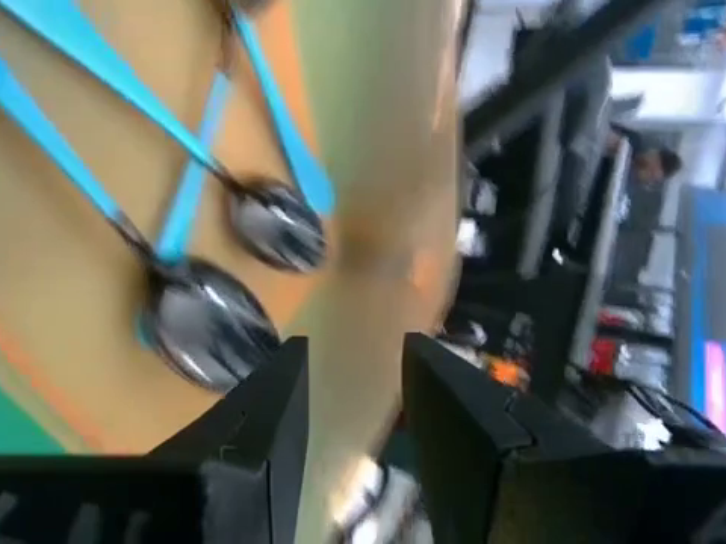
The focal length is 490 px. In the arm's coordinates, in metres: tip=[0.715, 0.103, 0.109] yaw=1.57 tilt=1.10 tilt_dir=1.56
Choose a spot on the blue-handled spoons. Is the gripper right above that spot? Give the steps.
Blue-handled spoons: pixel (204, 315)
Going straight down, the gripper lands at: (80, 288)
Offset right in the picture ≈ 0.028 m
Offset up in the picture ≈ -0.016 m
Picture right, in the arm's axes = (cos(yaw), sin(yaw)) = (cos(1.57), sin(1.57)) = (0.001, 1.000)
Picture up, in the arm's axes = (-sin(yaw), cos(yaw)) = (-1.000, 0.001)
Move = offset right × picture right + offset up × picture up = 0.028 × (0.001, 1.000) + (-0.016) × (-1.000, 0.001) = (0.016, 0.028) m
Goal = tip + move = (0.715, 0.103) + (0.016, 0.028) = (0.731, 0.131) m
Distance to move = √(0.016² + 0.028²) = 0.032 m
Lined up (within 0.02 m)? 0.032 ≥ 0.02, so no
